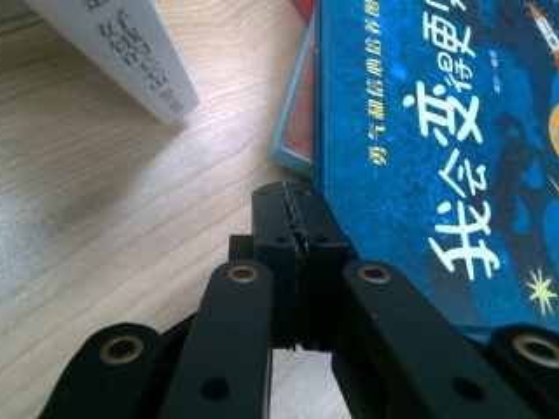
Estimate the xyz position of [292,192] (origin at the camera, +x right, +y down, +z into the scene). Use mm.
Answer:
(3, -5, 110)

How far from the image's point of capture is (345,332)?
0.08 m

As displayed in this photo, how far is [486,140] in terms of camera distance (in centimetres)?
16.7

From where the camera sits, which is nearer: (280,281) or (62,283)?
(280,281)

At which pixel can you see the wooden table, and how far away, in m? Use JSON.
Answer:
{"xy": [7, 219], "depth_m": 0.109}

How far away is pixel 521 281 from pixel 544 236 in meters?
0.03

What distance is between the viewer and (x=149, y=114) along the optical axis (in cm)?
13.6

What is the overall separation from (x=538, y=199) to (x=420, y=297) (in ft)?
0.45

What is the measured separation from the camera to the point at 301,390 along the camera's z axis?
0.14 meters

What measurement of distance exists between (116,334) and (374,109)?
0.12m

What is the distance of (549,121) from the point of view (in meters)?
0.19

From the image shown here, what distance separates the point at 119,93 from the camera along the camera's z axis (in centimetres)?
13.3

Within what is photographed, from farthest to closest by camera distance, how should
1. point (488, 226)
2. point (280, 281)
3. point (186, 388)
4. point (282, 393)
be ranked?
1. point (488, 226)
2. point (282, 393)
3. point (280, 281)
4. point (186, 388)

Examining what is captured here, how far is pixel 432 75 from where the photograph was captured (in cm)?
16.3

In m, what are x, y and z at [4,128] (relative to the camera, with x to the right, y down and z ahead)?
(-0.088, -0.026, 0.114)

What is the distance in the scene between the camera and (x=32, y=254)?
11.0 cm

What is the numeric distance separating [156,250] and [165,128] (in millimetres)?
46

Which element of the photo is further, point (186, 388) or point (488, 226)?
point (488, 226)
